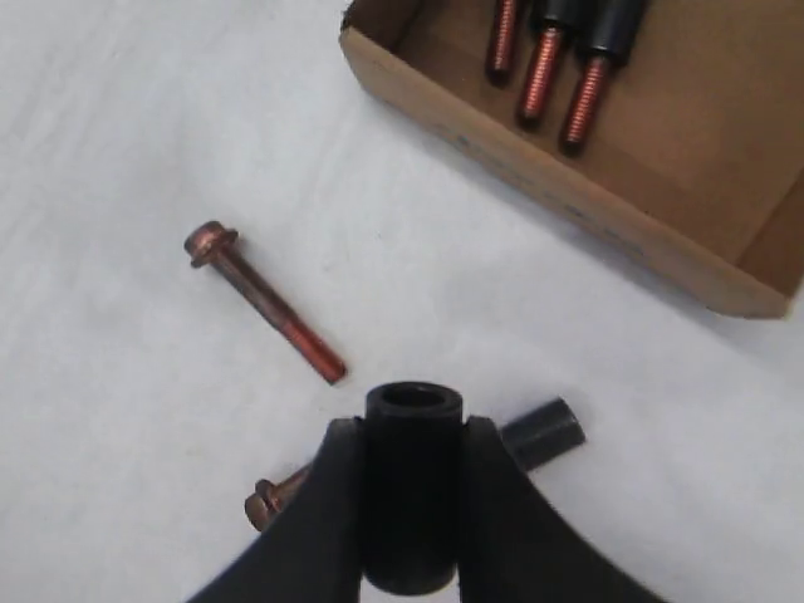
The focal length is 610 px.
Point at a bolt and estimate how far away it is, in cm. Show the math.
Location: (210, 245)
Edge pixels: (194, 231), (326, 344)
Size in the image = sqrt((326 - 194)^2 + (344 - 231)^2) = 174 px
Real size ≈ 5.8 cm
Depth = focal length * real size / size in the image = 610 * 5.8 / 174 = 20.3 cm
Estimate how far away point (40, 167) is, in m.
0.221
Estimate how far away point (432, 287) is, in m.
0.212
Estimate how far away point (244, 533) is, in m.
0.225
